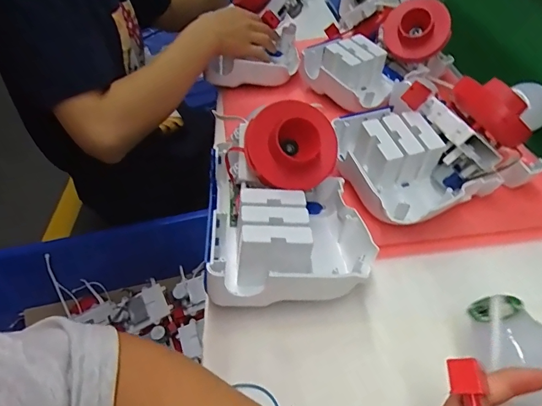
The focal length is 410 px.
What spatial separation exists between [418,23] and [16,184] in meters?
1.49

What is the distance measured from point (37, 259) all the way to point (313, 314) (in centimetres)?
53.5

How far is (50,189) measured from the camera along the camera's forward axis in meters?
1.45

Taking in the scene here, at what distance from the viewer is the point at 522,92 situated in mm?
512

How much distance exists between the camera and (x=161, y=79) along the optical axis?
1.595ft

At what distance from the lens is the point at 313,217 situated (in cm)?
42.9

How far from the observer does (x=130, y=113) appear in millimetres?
463

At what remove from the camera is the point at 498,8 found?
153.8cm

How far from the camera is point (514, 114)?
0.41m

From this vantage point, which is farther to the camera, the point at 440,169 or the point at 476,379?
the point at 440,169

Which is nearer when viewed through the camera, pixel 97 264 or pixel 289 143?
pixel 289 143

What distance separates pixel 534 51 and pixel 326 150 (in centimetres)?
163.8

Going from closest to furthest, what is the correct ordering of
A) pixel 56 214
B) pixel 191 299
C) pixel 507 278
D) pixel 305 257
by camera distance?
pixel 305 257
pixel 507 278
pixel 191 299
pixel 56 214

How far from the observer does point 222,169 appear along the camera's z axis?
453 millimetres

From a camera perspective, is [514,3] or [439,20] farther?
[514,3]

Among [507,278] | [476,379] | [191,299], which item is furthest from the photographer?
[191,299]

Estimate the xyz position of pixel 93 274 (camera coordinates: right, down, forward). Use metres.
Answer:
(-0.315, 0.126, 0.723)

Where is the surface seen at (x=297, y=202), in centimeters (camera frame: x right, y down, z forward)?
(2.3, 0.0, 36.9)

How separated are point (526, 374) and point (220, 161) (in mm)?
322

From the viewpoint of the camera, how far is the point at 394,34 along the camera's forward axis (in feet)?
1.92

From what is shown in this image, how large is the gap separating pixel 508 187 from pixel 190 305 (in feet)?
1.67

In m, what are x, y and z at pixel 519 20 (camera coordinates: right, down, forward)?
(0.924, -0.682, 1.552)

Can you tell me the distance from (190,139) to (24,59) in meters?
0.28
